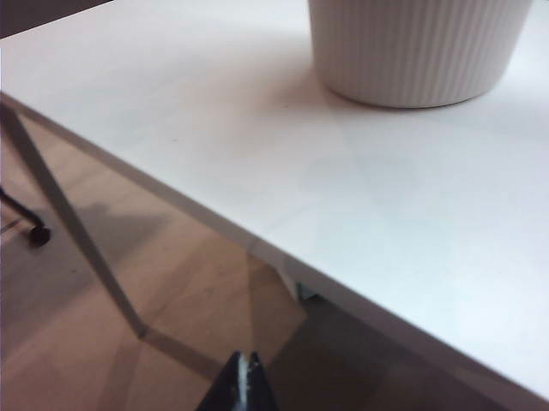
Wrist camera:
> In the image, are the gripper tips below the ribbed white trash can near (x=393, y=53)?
Yes.
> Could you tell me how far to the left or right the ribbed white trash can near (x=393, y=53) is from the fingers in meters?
Right 0.094 m.
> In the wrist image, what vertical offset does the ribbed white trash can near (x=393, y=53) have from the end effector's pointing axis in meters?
Up 0.021 m.
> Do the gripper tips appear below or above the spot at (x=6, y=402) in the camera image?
Above.
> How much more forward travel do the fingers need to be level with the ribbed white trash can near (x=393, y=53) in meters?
0.270 m.
